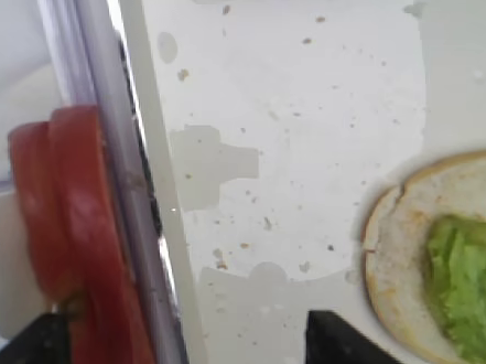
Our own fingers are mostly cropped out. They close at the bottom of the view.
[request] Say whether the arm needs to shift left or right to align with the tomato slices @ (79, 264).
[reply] left
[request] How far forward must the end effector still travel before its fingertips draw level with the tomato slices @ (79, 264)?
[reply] approximately 27 mm
